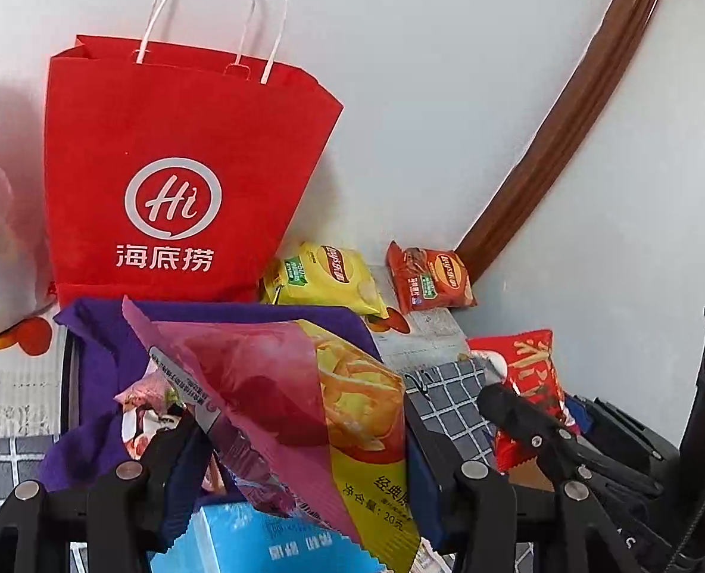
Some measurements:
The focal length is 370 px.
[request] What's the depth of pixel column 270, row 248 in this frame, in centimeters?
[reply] 35.7 cm
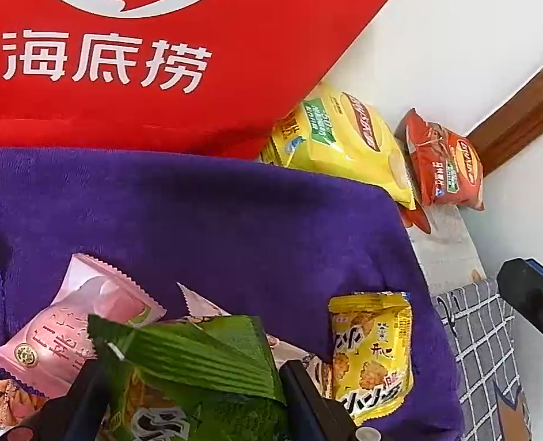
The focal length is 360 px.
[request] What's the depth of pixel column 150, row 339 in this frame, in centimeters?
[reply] 8.7 cm
